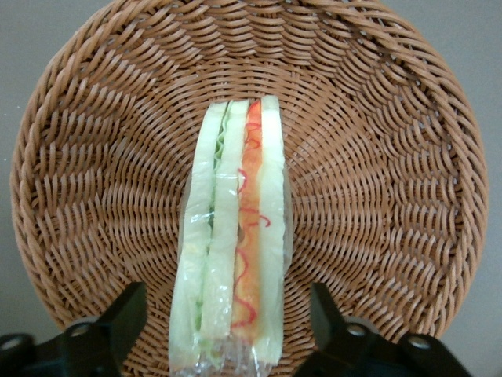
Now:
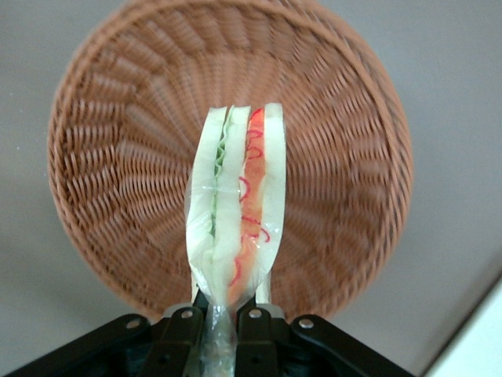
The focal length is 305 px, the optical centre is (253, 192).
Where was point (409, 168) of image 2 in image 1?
[478, 251]
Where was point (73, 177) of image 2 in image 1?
[46, 175]
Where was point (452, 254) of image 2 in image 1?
[478, 346]
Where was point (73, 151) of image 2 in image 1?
[54, 142]
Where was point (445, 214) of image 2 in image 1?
[479, 301]
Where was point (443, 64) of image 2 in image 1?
out of view
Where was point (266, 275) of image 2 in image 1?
moved
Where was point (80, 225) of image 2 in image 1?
[40, 239]
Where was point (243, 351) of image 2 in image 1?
on the gripper
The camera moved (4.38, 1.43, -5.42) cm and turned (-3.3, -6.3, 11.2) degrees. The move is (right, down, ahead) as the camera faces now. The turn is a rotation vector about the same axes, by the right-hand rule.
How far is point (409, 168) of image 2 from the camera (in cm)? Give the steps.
Same point in image 1: (478, 251)
Lens distortion: small
With the camera's turn undone = (478, 251) rotated by (3.3, 6.3, -11.2) degrees = (539, 186)
Disparity in x = 539 − 409 = 130 px
Pixels from centre = 539 − 253 = 286 px
Depth = (focal length × move right − pixels from centre × move ahead) ÷ disparity = (305 × 4.38 − 286 × (-5.42)) ÷ 130 = (1335.9 − (-1550.12)) ÷ 130 = 2886.02 ÷ 130 = 22.2 cm
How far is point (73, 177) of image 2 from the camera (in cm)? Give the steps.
Same point in image 1: (46, 175)
Lens distortion: small
With the camera's turn undone = (46, 175) rotated by (3.3, 6.3, -11.2) degrees = (90, 194)
Disparity in x = 90 − 73 = 17 px
Pixels from centre = 90 − 253 = -163 px
Depth = (focal length × move right − pixels from centre × move ahead) ÷ disparity = (305 × 4.38 − (-163) × (-5.42)) ÷ 17 = (1335.9 − 883.46) ÷ 17 = 452.44 ÷ 17 = 26.6 cm
